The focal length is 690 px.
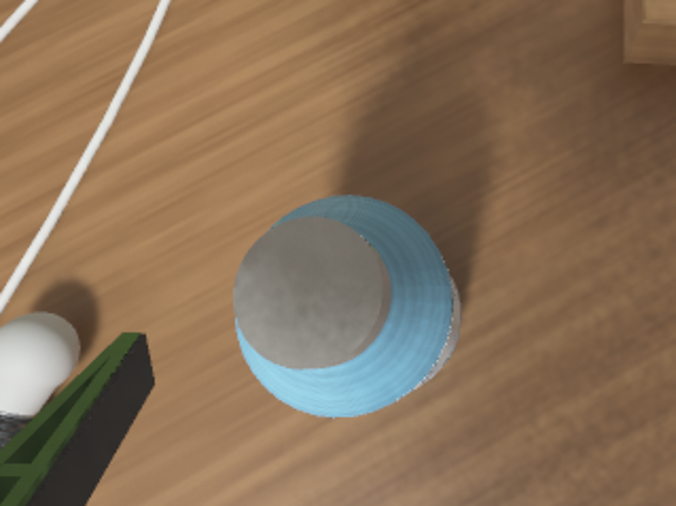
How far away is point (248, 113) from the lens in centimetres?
27.3

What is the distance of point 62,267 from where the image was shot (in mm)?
280

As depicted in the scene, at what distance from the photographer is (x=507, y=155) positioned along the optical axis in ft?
0.819

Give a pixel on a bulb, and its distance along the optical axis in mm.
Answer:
(20, 380), 250 mm

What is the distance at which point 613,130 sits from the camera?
0.795 feet

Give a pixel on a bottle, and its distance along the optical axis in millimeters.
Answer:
[340, 303], 141 millimeters

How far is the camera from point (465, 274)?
24.8 centimetres
